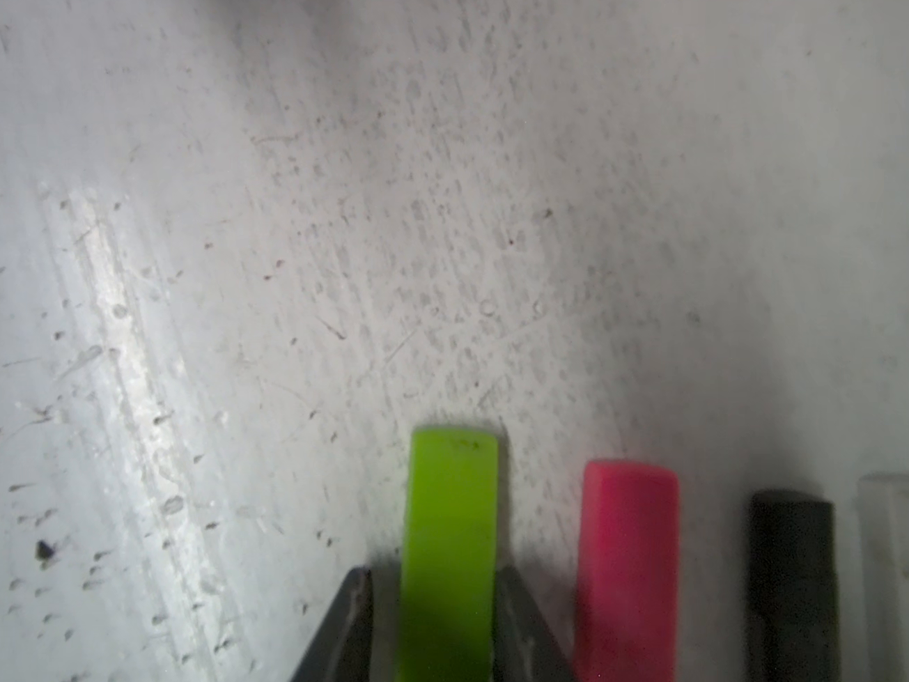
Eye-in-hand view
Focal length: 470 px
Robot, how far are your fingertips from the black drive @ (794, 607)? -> 7.6 cm from the fingertips.
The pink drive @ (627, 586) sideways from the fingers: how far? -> Close to 3.9 cm to the right.
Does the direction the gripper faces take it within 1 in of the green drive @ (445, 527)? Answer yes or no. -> yes
